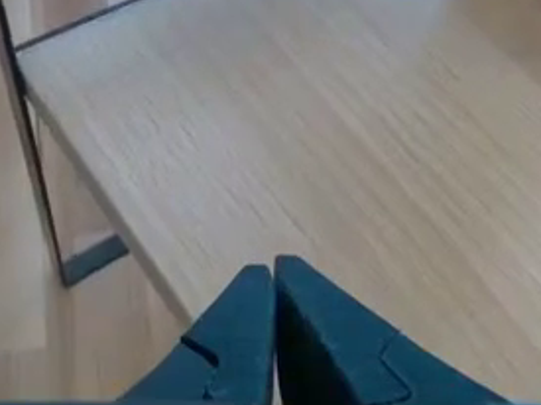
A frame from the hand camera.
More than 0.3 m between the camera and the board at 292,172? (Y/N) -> N
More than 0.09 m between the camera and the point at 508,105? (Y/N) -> Y
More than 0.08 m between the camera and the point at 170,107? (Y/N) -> Y
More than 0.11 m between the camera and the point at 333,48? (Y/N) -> Y
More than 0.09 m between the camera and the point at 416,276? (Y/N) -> Y
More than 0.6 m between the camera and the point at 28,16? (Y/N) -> N
